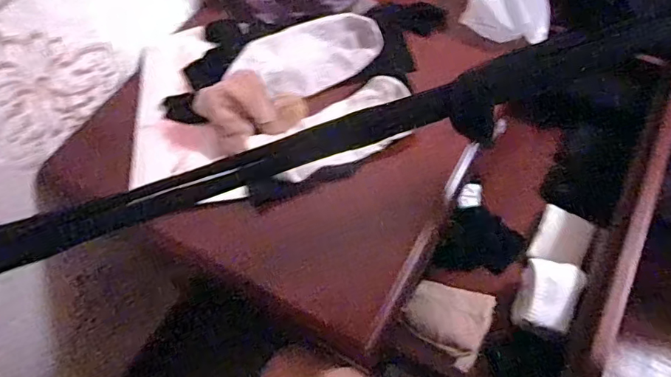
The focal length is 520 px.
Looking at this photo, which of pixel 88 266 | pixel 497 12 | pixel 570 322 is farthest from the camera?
pixel 88 266

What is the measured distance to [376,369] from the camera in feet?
1.946

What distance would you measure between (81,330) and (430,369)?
53.3 centimetres

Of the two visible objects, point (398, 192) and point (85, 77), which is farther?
point (85, 77)

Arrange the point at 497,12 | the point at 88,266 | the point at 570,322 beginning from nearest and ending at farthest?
1. the point at 570,322
2. the point at 497,12
3. the point at 88,266

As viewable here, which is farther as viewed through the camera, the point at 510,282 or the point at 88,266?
the point at 88,266

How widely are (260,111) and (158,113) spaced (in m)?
0.138

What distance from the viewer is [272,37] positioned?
61.8 centimetres

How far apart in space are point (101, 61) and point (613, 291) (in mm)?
650

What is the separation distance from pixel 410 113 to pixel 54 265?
21.64 inches

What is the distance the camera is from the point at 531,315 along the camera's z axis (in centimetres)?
56.0

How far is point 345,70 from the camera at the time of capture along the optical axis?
0.650 m

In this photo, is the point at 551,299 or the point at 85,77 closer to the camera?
the point at 551,299

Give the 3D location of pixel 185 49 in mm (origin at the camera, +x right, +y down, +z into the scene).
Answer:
(-190, -180, 681)

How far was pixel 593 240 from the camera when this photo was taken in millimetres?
628

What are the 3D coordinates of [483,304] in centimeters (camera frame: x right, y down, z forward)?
(17.4, 13.4, 59.0)

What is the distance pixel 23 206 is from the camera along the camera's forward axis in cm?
65.1

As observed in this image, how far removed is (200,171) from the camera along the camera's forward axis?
1.884 feet

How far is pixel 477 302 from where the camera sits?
589 millimetres

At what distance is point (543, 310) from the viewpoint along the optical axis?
554mm

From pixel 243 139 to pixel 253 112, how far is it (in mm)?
32

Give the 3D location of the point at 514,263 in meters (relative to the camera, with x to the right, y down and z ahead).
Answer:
(0.238, 0.098, 0.667)

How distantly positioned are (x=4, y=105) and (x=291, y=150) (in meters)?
0.308
